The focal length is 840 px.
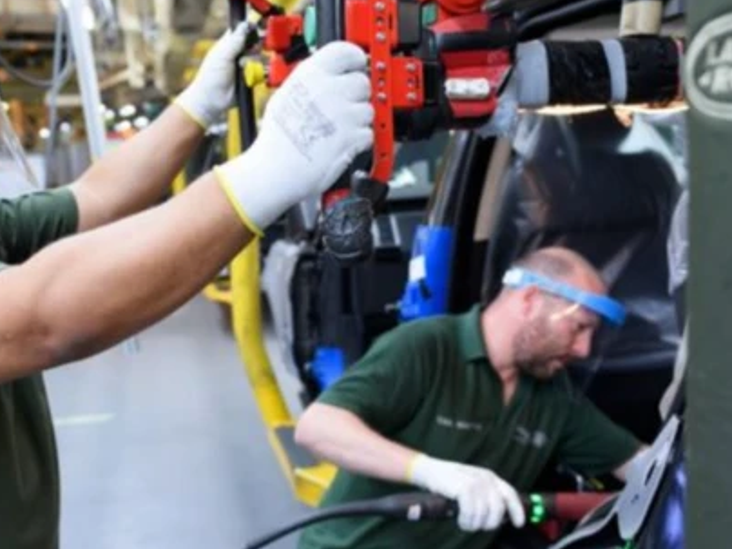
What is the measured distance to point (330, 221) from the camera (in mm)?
1050

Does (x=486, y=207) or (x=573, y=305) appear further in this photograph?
(x=486, y=207)

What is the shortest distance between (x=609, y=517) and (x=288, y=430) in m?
2.60

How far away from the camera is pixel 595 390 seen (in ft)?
8.54

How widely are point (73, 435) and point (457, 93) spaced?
3925 millimetres

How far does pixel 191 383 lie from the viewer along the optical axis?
18.1 ft

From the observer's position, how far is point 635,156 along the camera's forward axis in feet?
8.57

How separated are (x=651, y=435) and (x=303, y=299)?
5.62ft

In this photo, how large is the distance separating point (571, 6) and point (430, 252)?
111 cm

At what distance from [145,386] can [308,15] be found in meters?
4.66

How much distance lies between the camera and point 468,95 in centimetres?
117

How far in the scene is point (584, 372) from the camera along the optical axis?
249cm

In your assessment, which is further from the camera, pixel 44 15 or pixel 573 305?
pixel 44 15

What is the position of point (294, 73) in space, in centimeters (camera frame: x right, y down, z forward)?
(-9, -24, 100)

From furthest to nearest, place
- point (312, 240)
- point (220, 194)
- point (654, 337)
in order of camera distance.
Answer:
point (312, 240), point (654, 337), point (220, 194)

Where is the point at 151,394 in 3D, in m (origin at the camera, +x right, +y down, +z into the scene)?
(-1.38, 0.77, 5.29)

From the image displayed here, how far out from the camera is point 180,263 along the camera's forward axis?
38.2 inches

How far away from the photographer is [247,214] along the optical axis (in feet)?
3.25

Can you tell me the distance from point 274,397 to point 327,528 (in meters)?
1.61

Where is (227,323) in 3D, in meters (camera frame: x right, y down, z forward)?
(-1.25, 0.44, 7.48)

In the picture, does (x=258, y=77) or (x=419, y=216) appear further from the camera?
(x=419, y=216)

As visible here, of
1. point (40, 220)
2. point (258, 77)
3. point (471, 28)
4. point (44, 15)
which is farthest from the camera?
point (44, 15)

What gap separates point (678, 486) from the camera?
1.04m
